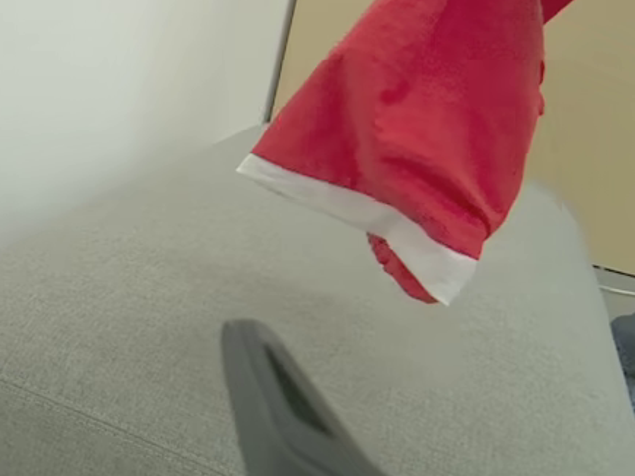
Q: What's the distance from my viewpoint to the point at column 616, row 383 in cm?
A: 64.6 centimeters.
Q: What's the distance from my viewpoint to the point at column 62, row 18 in cm?
A: 96.8 centimeters.
Q: What's the distance from my viewpoint to the point at column 377, row 365 in cm?
A: 51.3 centimeters.
